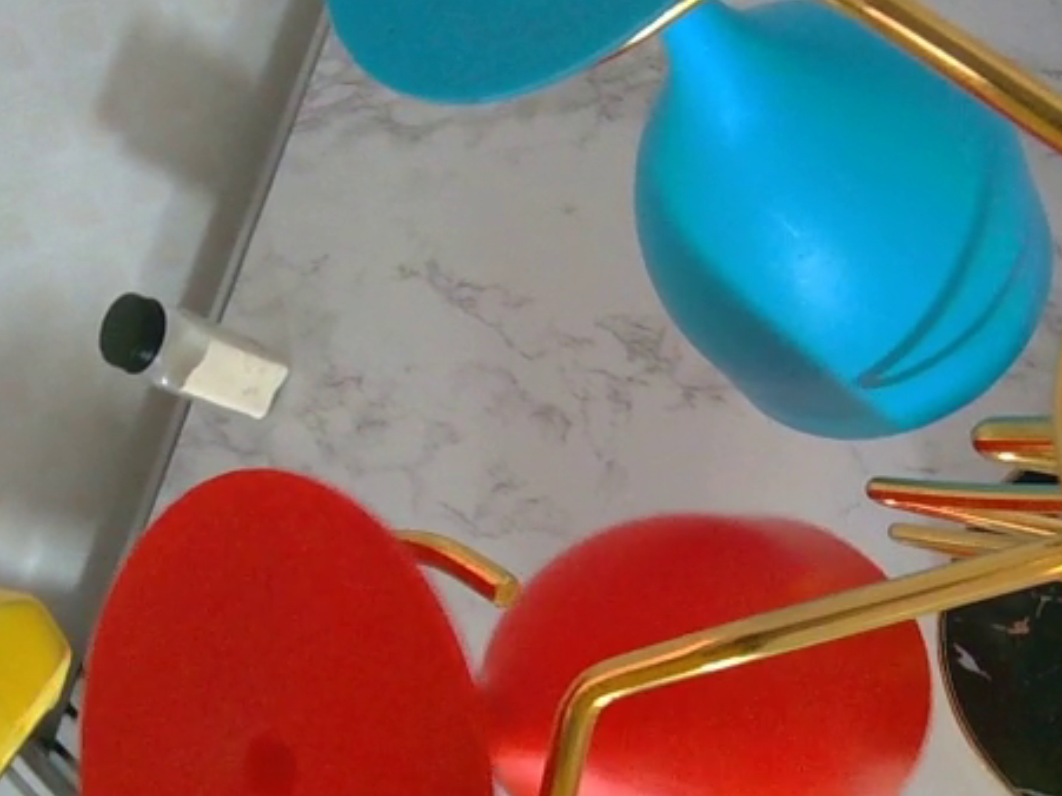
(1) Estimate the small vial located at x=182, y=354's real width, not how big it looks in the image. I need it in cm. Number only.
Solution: 4.3
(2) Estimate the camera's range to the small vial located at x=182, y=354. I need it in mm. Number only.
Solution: 516
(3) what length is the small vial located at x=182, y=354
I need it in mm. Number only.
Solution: 108
